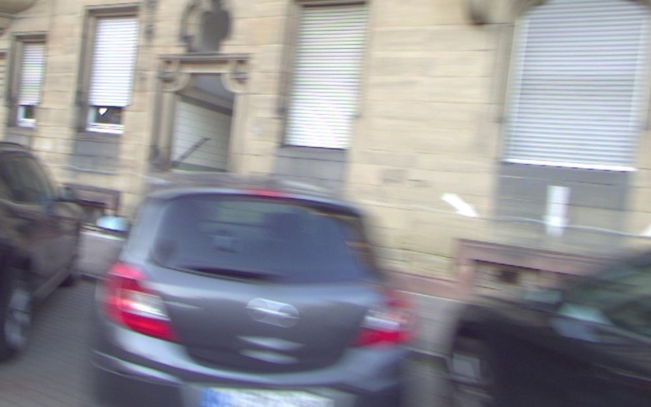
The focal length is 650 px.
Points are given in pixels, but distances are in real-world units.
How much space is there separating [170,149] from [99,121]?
207 cm

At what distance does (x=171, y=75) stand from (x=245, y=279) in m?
8.25

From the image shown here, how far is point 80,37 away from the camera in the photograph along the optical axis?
37.2 feet

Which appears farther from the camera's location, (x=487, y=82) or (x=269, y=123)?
(x=269, y=123)

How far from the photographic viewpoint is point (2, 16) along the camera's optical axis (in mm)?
12085

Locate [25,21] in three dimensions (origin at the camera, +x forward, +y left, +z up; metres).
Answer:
(11.99, 5.80, 3.39)

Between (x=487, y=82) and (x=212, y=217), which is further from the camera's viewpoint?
(x=487, y=82)

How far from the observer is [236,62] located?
10.0 m

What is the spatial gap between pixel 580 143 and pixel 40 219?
612 centimetres

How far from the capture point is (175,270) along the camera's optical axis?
2.99 m

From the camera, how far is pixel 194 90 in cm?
1121

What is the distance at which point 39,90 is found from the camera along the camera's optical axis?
12.1 meters

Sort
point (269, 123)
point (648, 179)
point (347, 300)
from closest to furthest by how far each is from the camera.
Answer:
point (347, 300), point (648, 179), point (269, 123)

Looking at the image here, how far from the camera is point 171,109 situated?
34.7 feet

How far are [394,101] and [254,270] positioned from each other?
620 cm

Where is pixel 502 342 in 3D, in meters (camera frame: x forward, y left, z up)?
(3.87, -1.00, -0.77)

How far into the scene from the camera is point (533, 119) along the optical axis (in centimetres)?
834

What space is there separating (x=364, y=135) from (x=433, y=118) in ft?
3.14

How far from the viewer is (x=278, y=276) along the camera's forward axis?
9.87ft

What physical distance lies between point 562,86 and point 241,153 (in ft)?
14.5

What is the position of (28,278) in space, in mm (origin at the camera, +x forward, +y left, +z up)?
(4846, 2326, -559)

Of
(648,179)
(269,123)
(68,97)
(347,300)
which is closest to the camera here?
(347,300)

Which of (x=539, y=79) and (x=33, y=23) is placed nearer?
(x=539, y=79)
